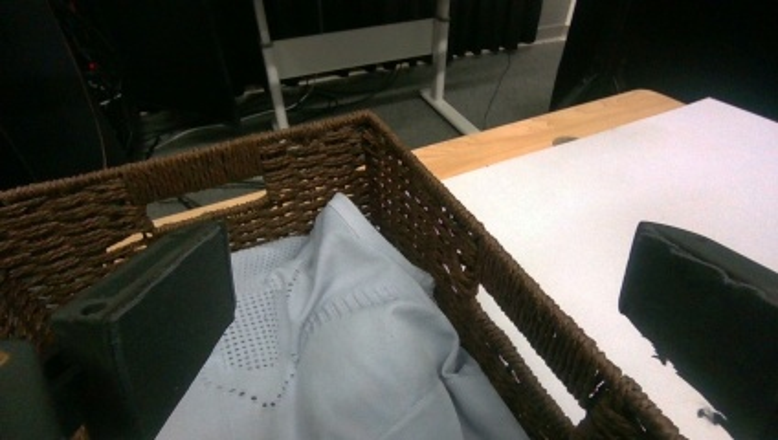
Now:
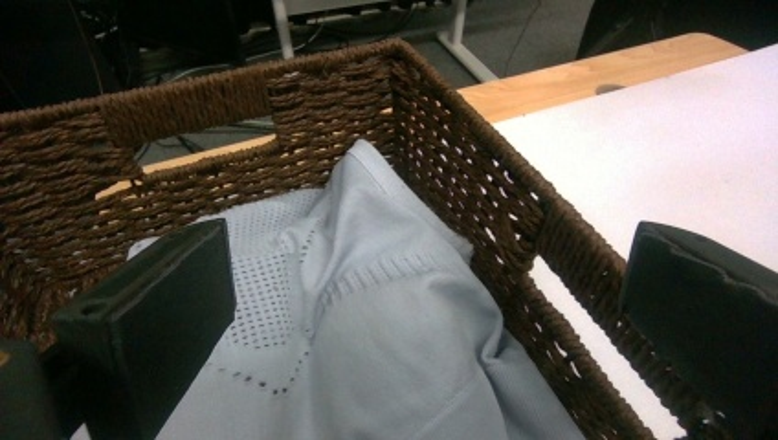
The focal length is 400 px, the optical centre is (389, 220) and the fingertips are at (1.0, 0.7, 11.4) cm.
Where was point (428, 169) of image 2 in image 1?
[397, 216]
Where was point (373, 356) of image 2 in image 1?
[347, 372]
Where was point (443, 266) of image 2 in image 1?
[405, 295]
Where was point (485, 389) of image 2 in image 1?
[444, 398]
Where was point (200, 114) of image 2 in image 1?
[204, 177]
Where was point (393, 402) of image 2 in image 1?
[363, 409]
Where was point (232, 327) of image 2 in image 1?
[228, 352]
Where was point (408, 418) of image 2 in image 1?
[376, 422]
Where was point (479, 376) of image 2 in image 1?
[439, 388]
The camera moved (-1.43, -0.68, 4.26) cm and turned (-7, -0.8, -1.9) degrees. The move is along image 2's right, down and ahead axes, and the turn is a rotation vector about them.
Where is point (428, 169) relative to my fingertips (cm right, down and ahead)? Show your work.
Same point in image 1: (397, 216)
Lens distortion: small
Corrected for the turn = (397, 216) rotated by (7, 0.8, 1.9) degrees = (404, 167)
Parallax in x = 404 − 428 = -24 px
Pixels from centre = 404 − 389 = 15 px
Depth = (focal length × move right − pixels from centre × move ahead) ÷ parallax = (400 × (-1.43) − 15 × 4.26) ÷ (-24) = (-572 − 63.9) ÷ (-24) = -635.9 ÷ (-24) = 26.5 cm
Right of the camera = (x − centre x) × depth ÷ focal length = (428 − 389) × 26.5 ÷ 400 = 2.6 cm
Down from the camera = (y − centre y) × depth ÷ focal length = (169 − 220) × 26.5 ÷ 400 = -3.4 cm
Offset = (right, down, depth) − fingertips = (2.6, -3.4, 26.5) − (1.0, 0.7, 11.4) = (1.6, -4.1, 15.1) cm
Between the fingers? no
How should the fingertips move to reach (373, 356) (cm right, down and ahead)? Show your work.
Same point in image 1: (347, 372)
Lens distortion: small
Corrected for the turn = (347, 372) rotated by (7, 0.8, 1.9) degrees = (350, 317)
Parallax in y = 317 − 356 = -39 px
Pixels from centre = 317 − 220 = 97 px
Depth = (focal length × move down − pixels from centre × move ahead) ÷ parallax = (400 × (-0.68) − 97 × 4.26) ÷ (-39) = (-272 − 413.22) ÷ (-39) = -685.22 ÷ (-39) = 17.6 cm
Right of the camera = (x − centre x) × depth ÷ focal length = (373 − 389) × 17.6 ÷ 400 = -0.7 cm
Down from the camera = (y − centre y) × depth ÷ focal length = (356 − 220) × 17.6 ÷ 400 = 6.0 cm
Offset = (right, down, depth) − fingertips = (-0.7, 6.0, 17.6) − (1.0, 0.7, 11.4) = (-1.7, 5.3, 6.2) cm
Between the fingers? no
